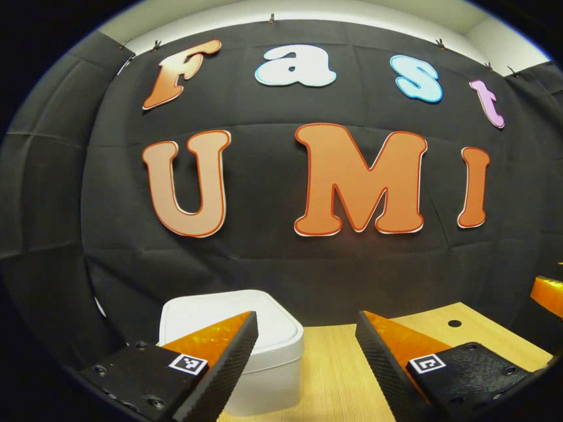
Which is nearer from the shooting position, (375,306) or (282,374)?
(282,374)

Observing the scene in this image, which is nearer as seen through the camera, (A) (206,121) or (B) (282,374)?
(B) (282,374)

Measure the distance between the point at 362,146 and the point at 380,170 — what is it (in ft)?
0.295

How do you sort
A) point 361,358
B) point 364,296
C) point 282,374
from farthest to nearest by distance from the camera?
point 364,296, point 361,358, point 282,374

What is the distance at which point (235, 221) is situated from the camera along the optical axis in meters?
0.573

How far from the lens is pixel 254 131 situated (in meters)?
0.538

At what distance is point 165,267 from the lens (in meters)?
0.612

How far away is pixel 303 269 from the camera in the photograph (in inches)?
23.15

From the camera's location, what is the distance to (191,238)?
59.7cm

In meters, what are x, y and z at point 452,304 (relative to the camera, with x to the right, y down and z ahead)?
(0.728, 0.452, 0.598)

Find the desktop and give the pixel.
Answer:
[330, 384]

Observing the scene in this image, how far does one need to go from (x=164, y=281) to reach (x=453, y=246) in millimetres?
1019

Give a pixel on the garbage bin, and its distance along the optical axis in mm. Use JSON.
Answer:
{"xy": [271, 364], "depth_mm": 232}

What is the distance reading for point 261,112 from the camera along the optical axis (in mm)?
532

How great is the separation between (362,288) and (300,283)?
0.675 feet

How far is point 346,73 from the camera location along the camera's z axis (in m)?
0.488

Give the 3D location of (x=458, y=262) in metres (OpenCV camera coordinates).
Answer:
(0.651, 0.211, 0.556)

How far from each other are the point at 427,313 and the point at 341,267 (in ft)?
1.635

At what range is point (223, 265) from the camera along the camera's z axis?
60.6 cm
